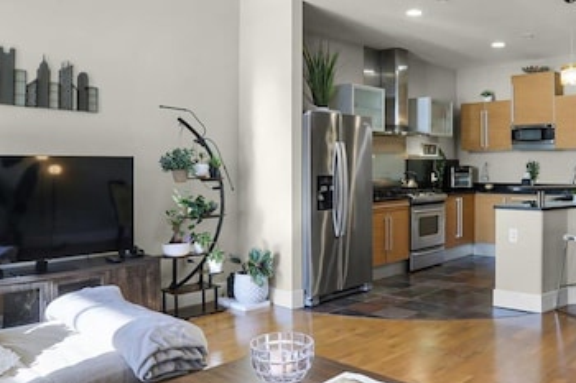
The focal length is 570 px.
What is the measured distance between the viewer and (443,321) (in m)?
4.53

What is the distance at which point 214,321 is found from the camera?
4859mm

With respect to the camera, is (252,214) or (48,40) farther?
(252,214)

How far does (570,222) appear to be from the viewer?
494cm

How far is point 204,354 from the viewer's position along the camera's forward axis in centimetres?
253

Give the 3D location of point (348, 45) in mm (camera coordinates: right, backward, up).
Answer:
(745, -6823, 1794)

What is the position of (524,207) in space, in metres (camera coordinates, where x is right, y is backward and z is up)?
(2.08, -4.79, -0.15)

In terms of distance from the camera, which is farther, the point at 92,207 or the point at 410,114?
the point at 410,114

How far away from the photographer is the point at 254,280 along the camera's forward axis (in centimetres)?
522

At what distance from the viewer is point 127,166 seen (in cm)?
467

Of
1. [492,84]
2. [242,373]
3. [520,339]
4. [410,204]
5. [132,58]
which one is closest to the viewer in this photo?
[242,373]

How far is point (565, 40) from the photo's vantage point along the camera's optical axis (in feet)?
20.4

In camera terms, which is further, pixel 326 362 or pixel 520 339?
pixel 520 339

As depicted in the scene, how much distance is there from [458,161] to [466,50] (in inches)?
83.0

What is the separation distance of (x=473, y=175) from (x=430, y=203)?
1.83 meters

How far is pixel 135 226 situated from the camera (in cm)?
509

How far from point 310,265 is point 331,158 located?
1020mm

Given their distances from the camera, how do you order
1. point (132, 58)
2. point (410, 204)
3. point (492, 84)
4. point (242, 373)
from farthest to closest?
1. point (492, 84)
2. point (410, 204)
3. point (132, 58)
4. point (242, 373)

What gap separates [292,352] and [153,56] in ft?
12.3

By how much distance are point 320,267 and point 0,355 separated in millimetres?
3280

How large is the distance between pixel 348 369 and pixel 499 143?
6.32 m

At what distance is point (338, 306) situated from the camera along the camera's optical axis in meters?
5.20

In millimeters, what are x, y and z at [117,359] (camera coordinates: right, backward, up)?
(-666, -2393, -665)
